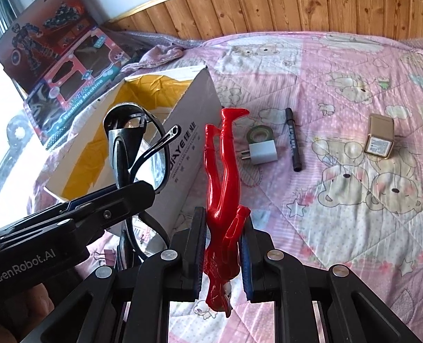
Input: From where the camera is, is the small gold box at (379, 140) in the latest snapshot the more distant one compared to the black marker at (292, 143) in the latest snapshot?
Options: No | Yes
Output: No
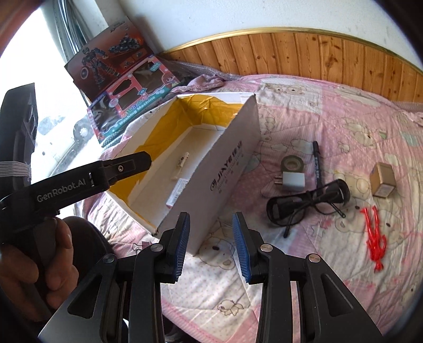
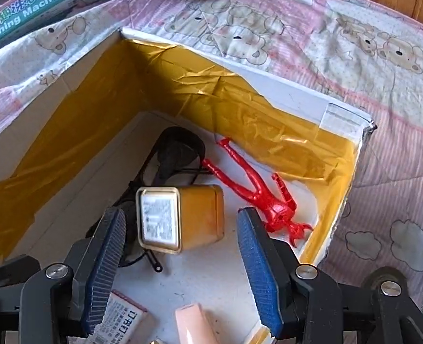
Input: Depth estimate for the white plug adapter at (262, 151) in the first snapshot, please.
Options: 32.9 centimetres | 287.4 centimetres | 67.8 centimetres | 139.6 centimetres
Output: 32.9 centimetres
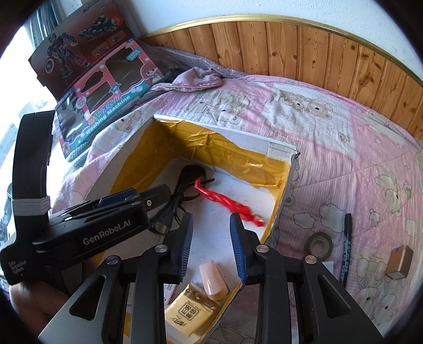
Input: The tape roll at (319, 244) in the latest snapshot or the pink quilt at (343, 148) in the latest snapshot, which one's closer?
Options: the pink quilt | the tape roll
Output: the tape roll
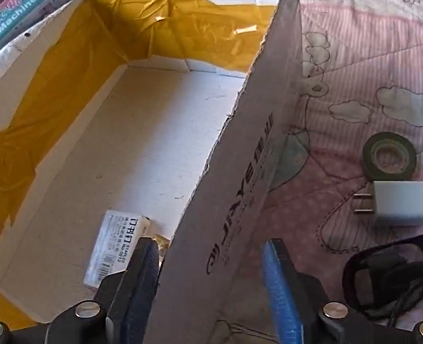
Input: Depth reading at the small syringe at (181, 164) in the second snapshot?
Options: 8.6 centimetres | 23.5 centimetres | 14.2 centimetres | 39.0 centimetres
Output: 39.0 centimetres
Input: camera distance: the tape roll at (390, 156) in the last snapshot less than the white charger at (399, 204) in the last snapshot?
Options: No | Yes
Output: No
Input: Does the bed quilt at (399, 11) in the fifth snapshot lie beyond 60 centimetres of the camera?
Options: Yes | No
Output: No
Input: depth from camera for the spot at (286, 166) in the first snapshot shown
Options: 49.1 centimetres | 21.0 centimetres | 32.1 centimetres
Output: 32.1 centimetres
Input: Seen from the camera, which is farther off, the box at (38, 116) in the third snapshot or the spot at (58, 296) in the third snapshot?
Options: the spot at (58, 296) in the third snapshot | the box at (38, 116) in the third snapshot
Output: the box at (38, 116) in the third snapshot
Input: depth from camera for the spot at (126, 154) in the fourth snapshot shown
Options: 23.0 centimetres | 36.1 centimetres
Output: 23.0 centimetres
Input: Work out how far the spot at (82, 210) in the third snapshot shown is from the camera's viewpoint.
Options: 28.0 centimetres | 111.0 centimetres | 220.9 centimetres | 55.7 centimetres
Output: 28.0 centimetres
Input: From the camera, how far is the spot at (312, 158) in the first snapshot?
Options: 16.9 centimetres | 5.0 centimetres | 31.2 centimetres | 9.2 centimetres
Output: 31.2 centimetres
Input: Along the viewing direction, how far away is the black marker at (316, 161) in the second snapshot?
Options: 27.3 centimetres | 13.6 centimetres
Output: 27.3 centimetres
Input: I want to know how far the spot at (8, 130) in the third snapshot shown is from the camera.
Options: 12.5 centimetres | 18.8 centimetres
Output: 18.8 centimetres
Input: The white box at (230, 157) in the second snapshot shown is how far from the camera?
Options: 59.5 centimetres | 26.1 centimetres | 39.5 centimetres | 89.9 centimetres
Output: 26.1 centimetres
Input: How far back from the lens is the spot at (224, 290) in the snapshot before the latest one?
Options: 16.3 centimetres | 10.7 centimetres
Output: 16.3 centimetres
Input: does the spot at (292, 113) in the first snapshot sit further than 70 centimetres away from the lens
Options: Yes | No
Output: No
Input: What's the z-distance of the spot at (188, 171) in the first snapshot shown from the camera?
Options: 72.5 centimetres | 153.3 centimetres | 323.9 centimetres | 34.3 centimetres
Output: 34.3 centimetres
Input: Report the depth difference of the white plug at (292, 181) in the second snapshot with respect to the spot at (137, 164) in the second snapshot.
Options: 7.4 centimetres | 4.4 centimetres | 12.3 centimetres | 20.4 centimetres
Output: 12.3 centimetres
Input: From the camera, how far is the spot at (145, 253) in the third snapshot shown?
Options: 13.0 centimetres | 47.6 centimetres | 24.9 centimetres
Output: 24.9 centimetres
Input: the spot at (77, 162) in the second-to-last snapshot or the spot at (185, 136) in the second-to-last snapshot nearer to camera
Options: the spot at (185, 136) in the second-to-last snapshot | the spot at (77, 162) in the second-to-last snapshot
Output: the spot at (185, 136) in the second-to-last snapshot
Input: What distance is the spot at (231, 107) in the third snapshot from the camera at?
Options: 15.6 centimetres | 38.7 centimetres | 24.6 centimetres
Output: 24.6 centimetres
